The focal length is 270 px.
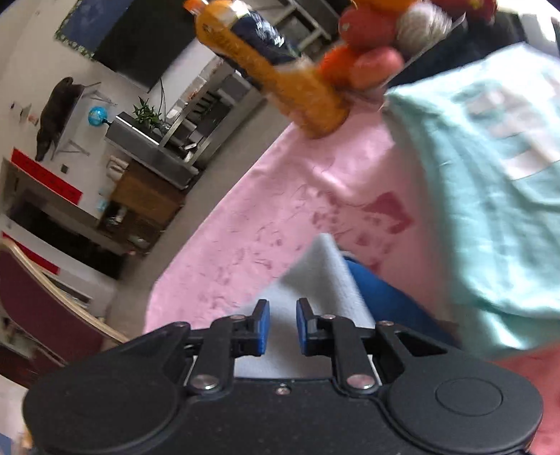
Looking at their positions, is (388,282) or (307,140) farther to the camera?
(307,140)

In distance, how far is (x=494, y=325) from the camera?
96mm

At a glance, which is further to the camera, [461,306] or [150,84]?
[150,84]

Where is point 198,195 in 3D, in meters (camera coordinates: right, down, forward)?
(-0.650, -0.261, 2.068)

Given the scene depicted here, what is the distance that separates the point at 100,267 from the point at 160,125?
2.532m

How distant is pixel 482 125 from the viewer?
14.3cm

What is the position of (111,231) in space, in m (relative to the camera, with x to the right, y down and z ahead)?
(-1.657, 0.014, 2.254)

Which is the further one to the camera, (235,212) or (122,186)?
(122,186)

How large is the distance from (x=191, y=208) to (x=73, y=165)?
1.454 m

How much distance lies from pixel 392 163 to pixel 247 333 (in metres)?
0.248

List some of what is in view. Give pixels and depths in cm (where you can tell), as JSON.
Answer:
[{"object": "mint-green garment", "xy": [494, 173], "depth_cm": 12.6}, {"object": "grey garment", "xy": [325, 281]}, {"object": "orange bottle", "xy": [271, 73], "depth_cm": 30.9}, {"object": "blue garment", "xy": [386, 299]}]

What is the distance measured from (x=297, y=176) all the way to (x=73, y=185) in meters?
2.838

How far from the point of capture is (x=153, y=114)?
1.954 meters

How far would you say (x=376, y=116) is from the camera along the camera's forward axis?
0.326 meters

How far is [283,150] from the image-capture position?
47.4cm

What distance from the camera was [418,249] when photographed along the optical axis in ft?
0.665

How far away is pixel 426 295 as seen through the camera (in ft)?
0.583

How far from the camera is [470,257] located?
119 mm
